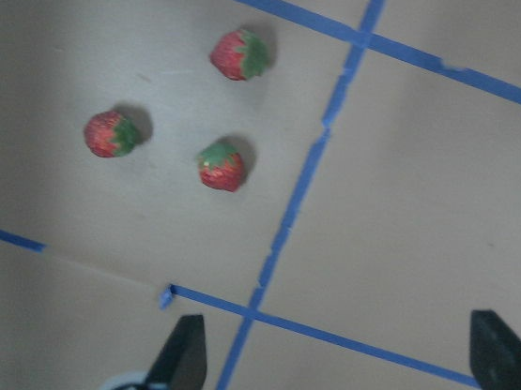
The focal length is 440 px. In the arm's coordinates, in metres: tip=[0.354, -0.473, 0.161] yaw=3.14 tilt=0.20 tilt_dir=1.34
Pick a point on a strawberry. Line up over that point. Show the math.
Strawberry: pixel (238, 56)
Going straight down, the gripper lands at: (330, 179)
Error right in the picture: about -0.053 m
Error up in the picture: about 0.089 m
Picture right, in the arm's axes = (cos(yaw), sin(yaw)) = (cos(3.14), sin(3.14)) = (-1.000, 0.002)
Picture up, in the arm's axes = (-sin(yaw), cos(yaw)) = (-0.002, -1.000)
Move = error right * picture right + error up * picture up = -0.053 * (-1.000, 0.002) + 0.089 * (-0.002, -1.000) = (0.053, -0.089) m
Goal = tip + move = (0.354, -0.473) + (0.053, -0.089) = (0.407, -0.562) m
Distance to move = sqrt(0.053^2 + (-0.089)^2) = 0.104 m
Lined up already (within 0.02 m)? 0.104 >= 0.02, so no
